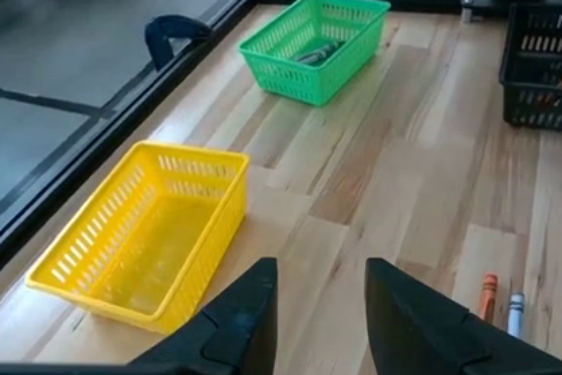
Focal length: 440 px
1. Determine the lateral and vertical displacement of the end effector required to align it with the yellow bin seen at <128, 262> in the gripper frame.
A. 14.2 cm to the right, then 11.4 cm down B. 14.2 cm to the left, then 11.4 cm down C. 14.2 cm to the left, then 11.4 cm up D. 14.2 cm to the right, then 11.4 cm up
B. 14.2 cm to the left, then 11.4 cm down
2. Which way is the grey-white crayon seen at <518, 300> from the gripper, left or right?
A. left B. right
B. right
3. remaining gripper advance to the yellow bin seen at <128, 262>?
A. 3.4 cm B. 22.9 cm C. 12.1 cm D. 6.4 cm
B. 22.9 cm
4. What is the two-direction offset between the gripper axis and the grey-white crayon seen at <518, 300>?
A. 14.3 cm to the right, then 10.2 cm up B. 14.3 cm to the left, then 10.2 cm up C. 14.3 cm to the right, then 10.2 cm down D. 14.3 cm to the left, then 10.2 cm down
C. 14.3 cm to the right, then 10.2 cm down
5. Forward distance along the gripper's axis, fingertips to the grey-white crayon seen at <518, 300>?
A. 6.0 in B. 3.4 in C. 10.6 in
A. 6.0 in
